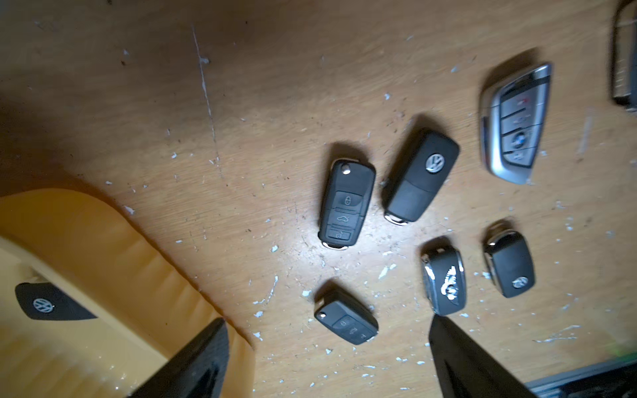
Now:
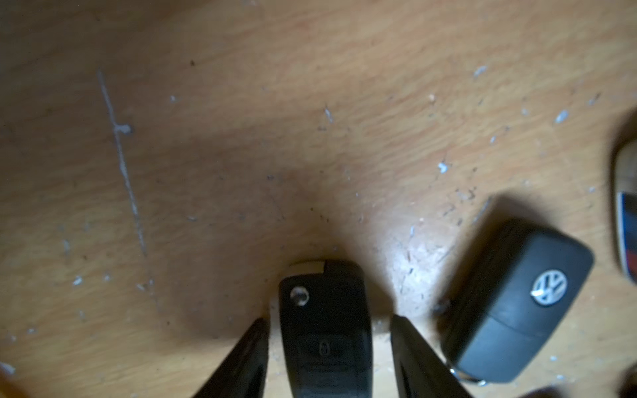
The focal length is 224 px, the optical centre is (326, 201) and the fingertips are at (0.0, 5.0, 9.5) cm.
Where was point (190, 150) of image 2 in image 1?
[243, 77]
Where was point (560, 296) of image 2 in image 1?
[440, 168]
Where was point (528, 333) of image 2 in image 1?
[424, 189]
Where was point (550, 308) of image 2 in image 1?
[435, 175]
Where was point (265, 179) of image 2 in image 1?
[286, 98]
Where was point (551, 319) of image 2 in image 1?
[437, 182]
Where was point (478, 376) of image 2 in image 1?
[399, 216]
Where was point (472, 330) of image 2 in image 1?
[395, 189]
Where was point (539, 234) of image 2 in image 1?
[433, 135]
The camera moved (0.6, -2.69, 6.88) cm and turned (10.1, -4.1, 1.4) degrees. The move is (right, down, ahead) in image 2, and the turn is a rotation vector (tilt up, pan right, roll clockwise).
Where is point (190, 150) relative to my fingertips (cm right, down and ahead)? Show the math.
Match in image 1: (243, 77)
Lens distortion: small
Corrected for the turn = (243, 77) rotated by (-10.1, 4.1, -1.4) degrees = (264, 128)
Shift in x = 264 - 190 = 74 px
Pixels from centre = 264 - 326 = -62 px
Depth = (focal length * move right - pixels from centre * move ahead) / shift = (224 * 0.6 - (-62) * 6.88) / 74 = (134.4 - (-426.56)) / 74 = 560.96 / 74 = 7.6 cm
Right of the camera = (x - centre x) * depth / focal length = (190 - 326) * 7.6 / 224 = -4.6 cm
Down from the camera = (y - centre y) * depth / focal length = (150 - 201) * 7.6 / 224 = -1.7 cm
Offset = (right, down, depth) - fingertips = (-4.6, -1.7, 7.6) - (0.0, 5.0, 9.5) = (-4.6, -6.7, -1.9) cm
Would closing now pinch that exact spot? no
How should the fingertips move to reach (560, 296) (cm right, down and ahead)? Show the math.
Match in image 1: (440, 168)
Lens distortion: small
Corrected for the turn = (440, 168) rotated by (-10.1, 4.1, -1.4) degrees = (459, 204)
Shift in x = 459 - 560 = -101 px
Pixels from centre = 459 - 326 = 133 px
Depth = (focal length * move right - pixels from centre * move ahead) / shift = (224 * 0.6 - 133 * 6.88) / (-101) = (134.4 - 915.04) / (-101) = -780.64 / (-101) = 7.7 cm
Right of the camera ≈ 8.1 cm
Down from the camera ≈ 3.1 cm
Offset = (right, down, depth) - fingertips = (8.1, 3.1, 7.7) - (0.0, 5.0, 9.5) = (8.1, -1.9, -1.8) cm
Would closing now pinch that exact spot? no
